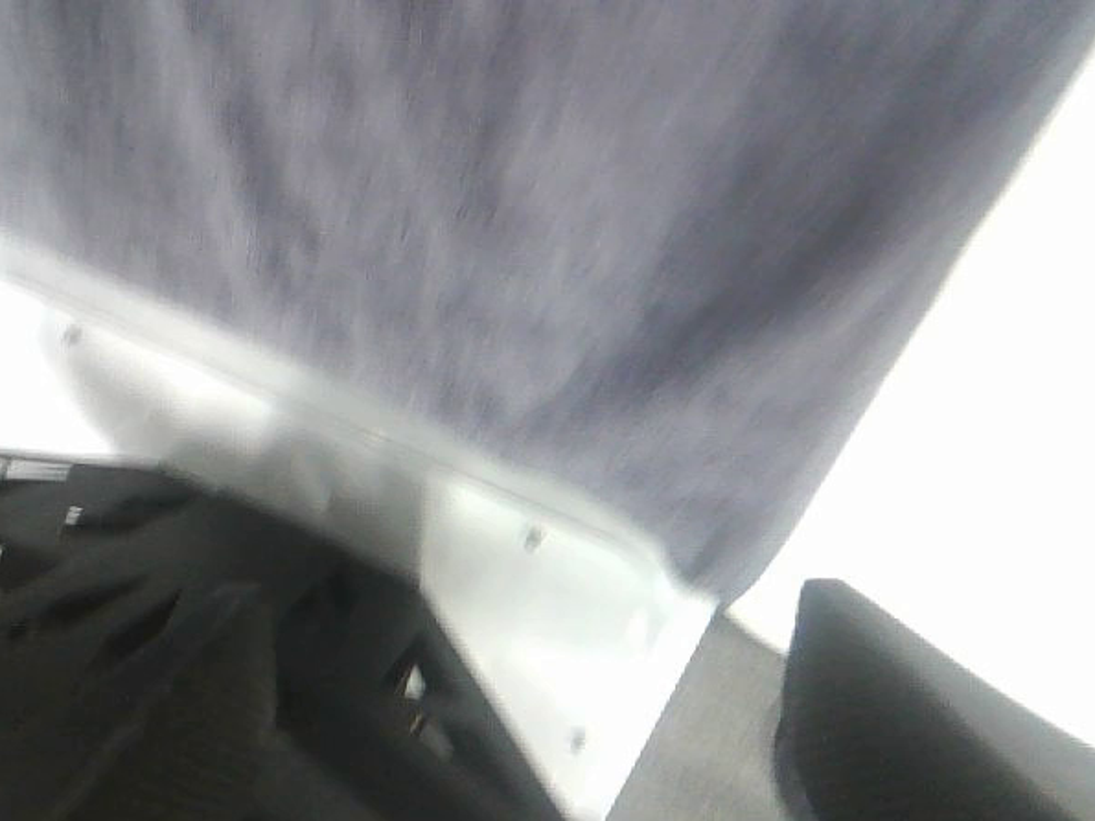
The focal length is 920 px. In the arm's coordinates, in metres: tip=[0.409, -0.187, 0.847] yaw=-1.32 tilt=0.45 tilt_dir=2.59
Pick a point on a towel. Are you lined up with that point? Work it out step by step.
Towel: pixel (492, 223)
Where the gripper would land: (670, 291)
Offset right in the image ≈ -0.039 m
Offset up in the image ≈ 0.008 m
Image right, in the arm's axes = (cos(yaw), sin(yaw)) = (cos(-1.32), sin(-1.32)) = (0.248, -0.969)
Image up, in the arm's axes = (-sin(yaw), cos(yaw)) = (0.969, 0.248)
Move = offset right × image right + offset up × image up = -0.039 × (0.248, -0.969) + 0.008 × (0.969, 0.248) = (-0.002, 0.040) m
Target = tip + move = (0.409, -0.187) + (-0.002, 0.040) = (0.407, -0.147) m
Length of the move = √((-0.002)² + 0.040²) = 0.040 m
Lined up (within 0.02 m)? 0.040 ≥ 0.02, so no
